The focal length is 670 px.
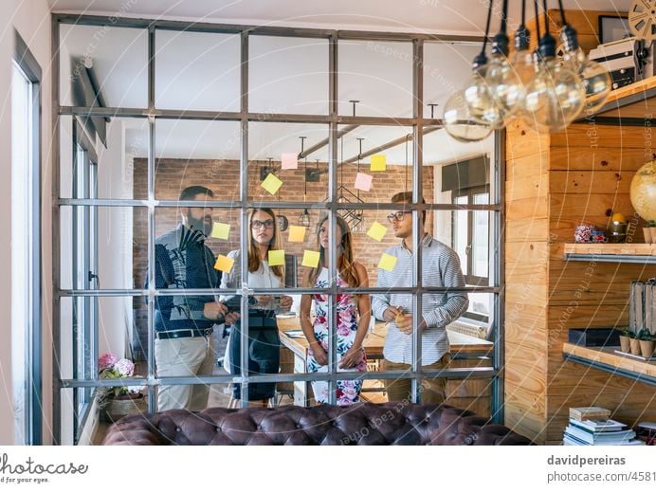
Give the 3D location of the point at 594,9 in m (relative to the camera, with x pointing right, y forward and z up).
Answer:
(0.99, 2.52, 0.88)

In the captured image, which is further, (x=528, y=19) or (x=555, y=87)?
(x=528, y=19)

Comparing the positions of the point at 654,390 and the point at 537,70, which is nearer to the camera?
the point at 537,70

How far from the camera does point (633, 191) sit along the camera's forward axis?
2.25m

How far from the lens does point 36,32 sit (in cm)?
221

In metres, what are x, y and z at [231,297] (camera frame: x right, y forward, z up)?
(-0.37, 2.55, -0.20)

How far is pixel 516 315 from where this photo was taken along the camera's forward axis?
2.68 m

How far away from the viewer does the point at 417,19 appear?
99.9 inches

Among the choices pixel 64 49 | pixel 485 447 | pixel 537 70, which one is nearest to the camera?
pixel 537 70

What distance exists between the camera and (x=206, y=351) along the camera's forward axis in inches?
101

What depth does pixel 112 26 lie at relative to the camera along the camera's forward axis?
2.47 metres

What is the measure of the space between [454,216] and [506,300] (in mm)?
412

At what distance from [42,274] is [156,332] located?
0.46 meters

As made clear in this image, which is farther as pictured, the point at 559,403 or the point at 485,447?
the point at 559,403

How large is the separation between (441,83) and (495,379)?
1214 millimetres

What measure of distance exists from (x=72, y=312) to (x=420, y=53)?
169 cm

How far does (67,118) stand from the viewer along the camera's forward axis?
2.44 meters

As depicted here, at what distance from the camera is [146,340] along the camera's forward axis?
2.52 meters

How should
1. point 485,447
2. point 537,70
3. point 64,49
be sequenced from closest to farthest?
point 537,70 → point 485,447 → point 64,49

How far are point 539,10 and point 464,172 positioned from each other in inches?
25.8

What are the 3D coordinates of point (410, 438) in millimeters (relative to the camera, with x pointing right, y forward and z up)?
(274, 2223, -636)

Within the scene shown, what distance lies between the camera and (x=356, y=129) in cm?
256

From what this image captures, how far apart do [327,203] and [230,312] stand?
0.56 m
